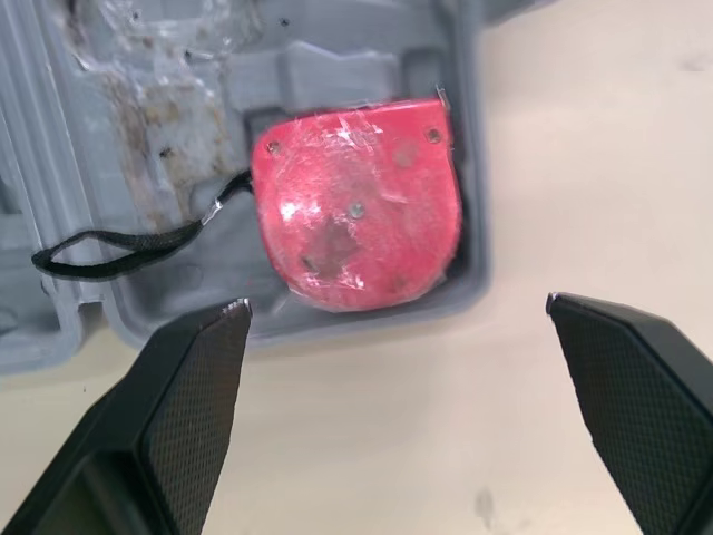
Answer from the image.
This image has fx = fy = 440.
In three-dimensional space, how far apart are the red tape measure located at (357, 201) and pixel (171, 425) in inches?

3.5 in.

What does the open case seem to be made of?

moulded plastic

How much distance separates the camera from the red tape measure located at (357, 201) in inches?

5.3 in.

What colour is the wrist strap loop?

black

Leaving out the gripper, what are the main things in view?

tape measure with a strap, open case, tabletop

